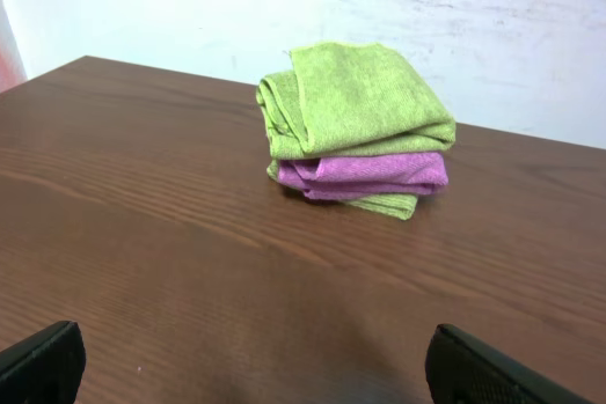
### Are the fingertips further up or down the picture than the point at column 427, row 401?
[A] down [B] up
[B] up

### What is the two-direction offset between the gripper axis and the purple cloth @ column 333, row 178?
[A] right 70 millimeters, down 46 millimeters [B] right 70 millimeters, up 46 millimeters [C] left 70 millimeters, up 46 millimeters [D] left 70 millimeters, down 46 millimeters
[A] right 70 millimeters, down 46 millimeters

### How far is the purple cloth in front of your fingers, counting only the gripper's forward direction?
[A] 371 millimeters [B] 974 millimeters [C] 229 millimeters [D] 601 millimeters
[C] 229 millimeters

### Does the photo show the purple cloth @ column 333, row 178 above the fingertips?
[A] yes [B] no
[A] yes

